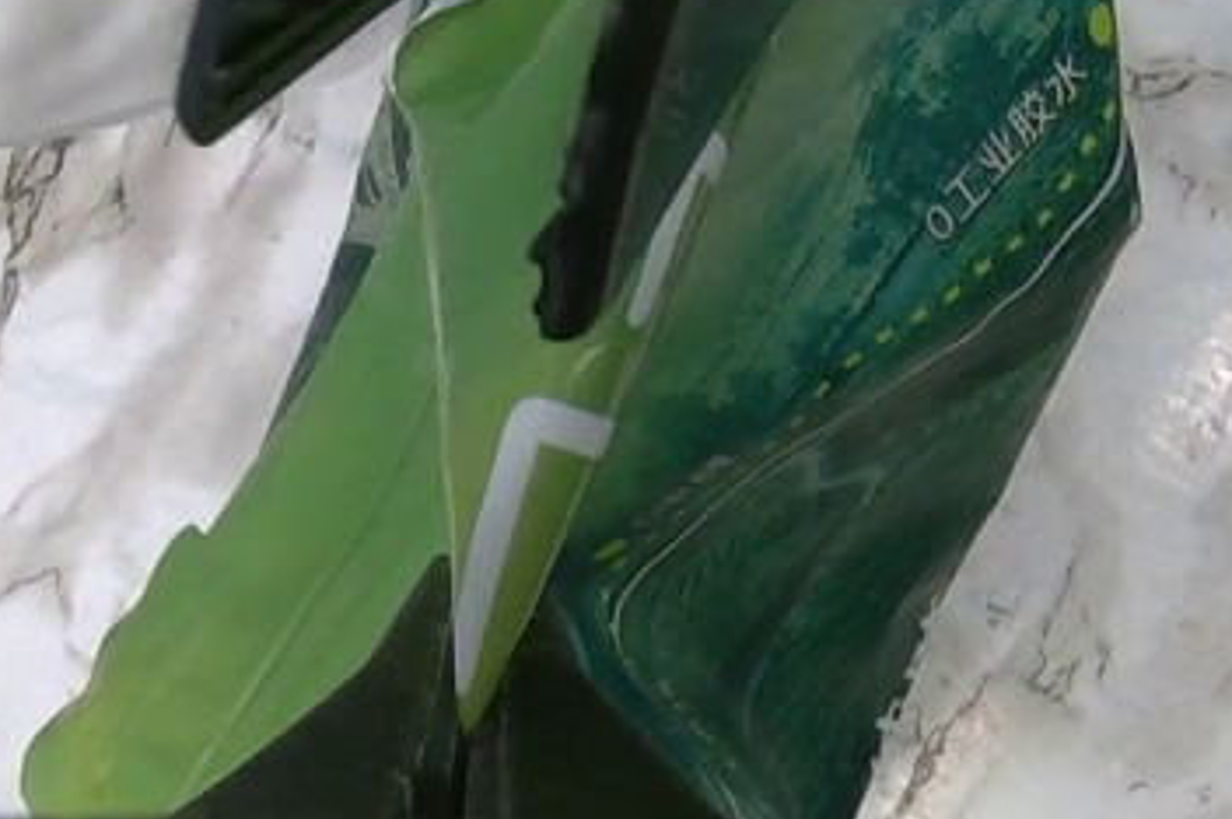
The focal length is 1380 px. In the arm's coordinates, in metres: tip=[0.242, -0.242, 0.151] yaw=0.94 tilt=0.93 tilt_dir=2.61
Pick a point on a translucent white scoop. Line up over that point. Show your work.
Translucent white scoop: at (15, 5)
Going straight down, the gripper lands at: (605, 537)
Gap right in the picture ≈ -0.129 m
Gap up in the picture ≈ 0.116 m
Picture right, in the arm's axes = (cos(yaw), sin(yaw)) = (cos(0.94), sin(0.94)) = (0.590, 0.808)
Picture up, in the arm's axes = (-sin(yaw), cos(yaw)) = (-0.808, 0.590)
Move = gap right × picture right + gap up × picture up = -0.129 × (0.590, 0.808) + 0.116 × (-0.808, 0.590) = (-0.170, -0.036) m
Goal = tip + move = (0.242, -0.242) + (-0.170, -0.036) = (0.072, -0.278) m
Length of the move = √((-0.170)² + (-0.036)²) = 0.174 m
Lined up before the move (within 0.02 m)? 0.174 ≥ 0.02, so no
